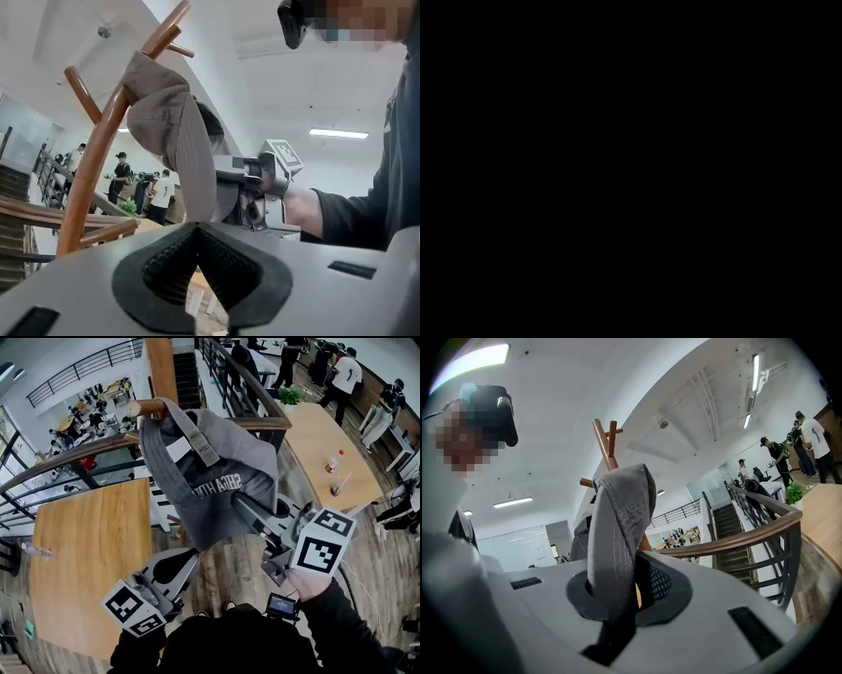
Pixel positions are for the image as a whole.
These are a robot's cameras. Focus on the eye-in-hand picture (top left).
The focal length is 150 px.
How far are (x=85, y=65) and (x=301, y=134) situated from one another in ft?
19.545

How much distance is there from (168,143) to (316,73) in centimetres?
286.6

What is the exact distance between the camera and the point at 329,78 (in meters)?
1.827

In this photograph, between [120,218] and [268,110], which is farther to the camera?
[268,110]

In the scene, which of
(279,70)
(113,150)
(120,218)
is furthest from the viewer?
(113,150)

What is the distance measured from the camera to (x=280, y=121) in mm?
3341

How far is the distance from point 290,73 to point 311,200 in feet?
8.840

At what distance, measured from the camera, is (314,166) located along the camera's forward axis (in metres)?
3.480

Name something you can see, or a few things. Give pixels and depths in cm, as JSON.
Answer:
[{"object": "cap", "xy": [166, 120], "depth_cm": 12.7}, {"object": "coat rack", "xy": [97, 164], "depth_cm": 16.3}]

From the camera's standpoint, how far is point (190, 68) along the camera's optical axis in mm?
954

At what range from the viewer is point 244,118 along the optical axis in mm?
2569

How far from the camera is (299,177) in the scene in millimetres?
3570

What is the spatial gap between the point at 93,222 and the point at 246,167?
72.8 centimetres

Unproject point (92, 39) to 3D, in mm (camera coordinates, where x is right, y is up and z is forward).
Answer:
(-2323, 2496, 1730)

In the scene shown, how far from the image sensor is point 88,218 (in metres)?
0.544

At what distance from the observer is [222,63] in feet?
4.918

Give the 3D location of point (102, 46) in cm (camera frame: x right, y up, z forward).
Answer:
(-218.4, 243.0, 193.3)

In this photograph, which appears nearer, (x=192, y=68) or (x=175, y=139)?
(x=175, y=139)
